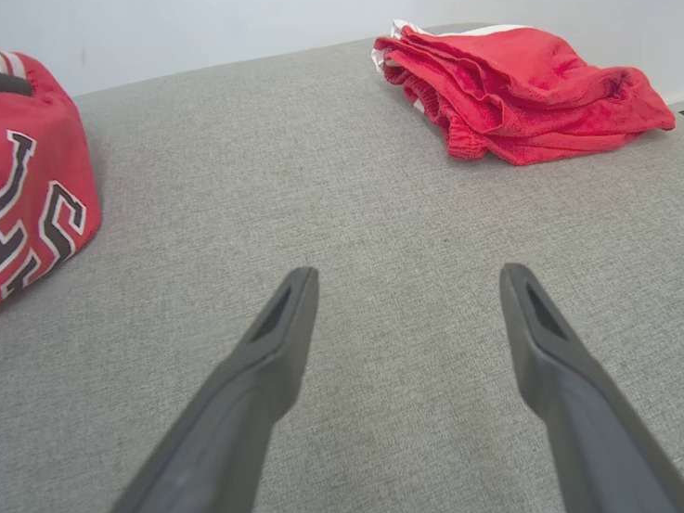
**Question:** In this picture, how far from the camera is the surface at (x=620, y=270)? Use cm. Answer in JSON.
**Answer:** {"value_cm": 19.5}

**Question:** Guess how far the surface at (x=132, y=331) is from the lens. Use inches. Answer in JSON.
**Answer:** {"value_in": 8.5}

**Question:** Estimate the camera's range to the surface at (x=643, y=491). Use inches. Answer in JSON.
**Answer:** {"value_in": 2.1}

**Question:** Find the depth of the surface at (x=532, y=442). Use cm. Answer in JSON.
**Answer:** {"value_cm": 15.7}

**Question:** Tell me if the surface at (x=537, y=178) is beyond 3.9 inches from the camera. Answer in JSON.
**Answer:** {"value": true}

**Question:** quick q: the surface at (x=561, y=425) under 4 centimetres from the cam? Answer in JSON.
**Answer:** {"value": false}

